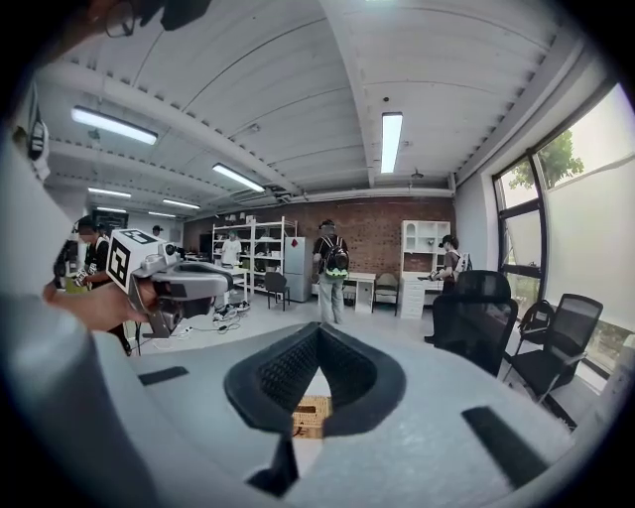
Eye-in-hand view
From this vantage point, how far off is the spot at [452, 230] in meters? Just the number.
2.61
So how far away from us is the spot at [267, 288] in this picture in meters? Just the number.
2.83
Tell me the distance from the viewpoint to the spot at [228, 196]. Measure in meters. Just the number.
3.92
What's the z-distance of the spot at [215, 293] from the camera in meters? Just the number.
0.16
Of the spot at [357, 307] and the spot at [340, 186], which one is farther from the camera?
spot at [340, 186]
From this vantage point, how far off is the spot at [298, 281] in meters? Just the number.
3.35
Not the pixel distance, the real one: how far is the spot at [452, 230] from the spot at [298, 281] in meters? Just the number.
3.63
